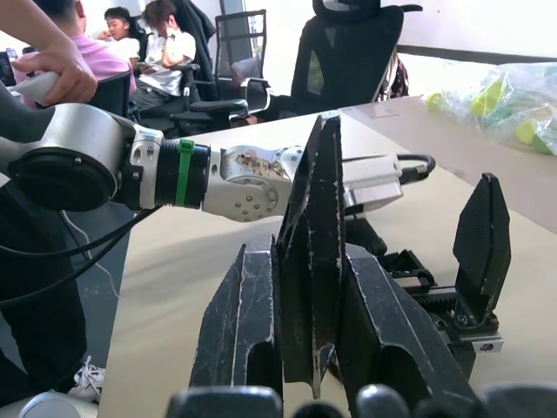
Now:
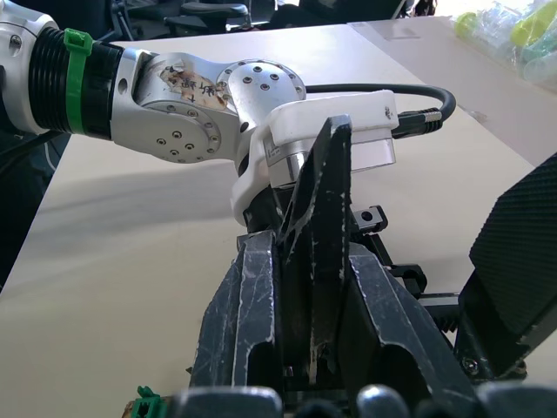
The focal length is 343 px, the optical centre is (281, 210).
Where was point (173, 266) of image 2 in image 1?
hidden
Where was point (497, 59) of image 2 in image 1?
[464, 126]
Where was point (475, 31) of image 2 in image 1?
[443, 107]
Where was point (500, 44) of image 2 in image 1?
[465, 115]
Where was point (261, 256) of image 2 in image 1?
on the gripper
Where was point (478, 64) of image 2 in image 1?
[450, 132]
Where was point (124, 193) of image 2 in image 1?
[190, 255]
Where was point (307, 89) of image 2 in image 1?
hidden
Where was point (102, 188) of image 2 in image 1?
[171, 253]
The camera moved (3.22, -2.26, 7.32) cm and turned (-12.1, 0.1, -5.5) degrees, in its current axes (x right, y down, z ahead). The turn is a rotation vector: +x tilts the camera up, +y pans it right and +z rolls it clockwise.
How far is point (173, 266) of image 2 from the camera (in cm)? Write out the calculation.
Same point in image 1: hidden, so can't triangulate
Depth by eye ≈ 21.1 cm
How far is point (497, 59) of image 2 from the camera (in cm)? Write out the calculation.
Same point in image 1: (464, 126)
Lens distortion: small
Without the rotation = (464, 126) rotated by (12.1, -0.1, 5.5) degrees = (488, 64)
Shift in x = 488 - 497 = -9 px, too small to triangulate
Depth by eye ≈ 45.3 cm
